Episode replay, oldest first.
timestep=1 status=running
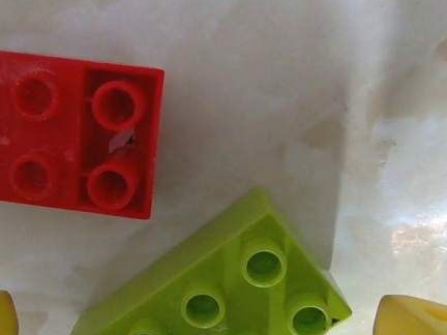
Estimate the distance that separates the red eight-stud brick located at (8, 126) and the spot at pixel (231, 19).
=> Roughly 5.5 cm
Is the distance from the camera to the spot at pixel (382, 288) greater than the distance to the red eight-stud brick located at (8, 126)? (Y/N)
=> Y
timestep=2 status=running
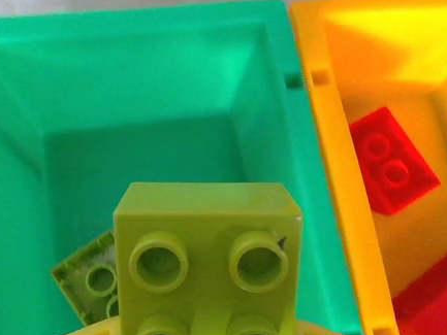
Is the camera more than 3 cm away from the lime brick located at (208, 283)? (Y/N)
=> Y
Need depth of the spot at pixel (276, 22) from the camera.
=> Roughly 15.3 cm
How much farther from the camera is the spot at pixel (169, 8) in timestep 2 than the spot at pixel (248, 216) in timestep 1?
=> 5.5 cm
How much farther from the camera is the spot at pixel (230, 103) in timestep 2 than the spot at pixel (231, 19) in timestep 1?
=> 11.6 cm
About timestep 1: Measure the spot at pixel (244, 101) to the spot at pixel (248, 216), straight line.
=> Roughly 2.8 cm
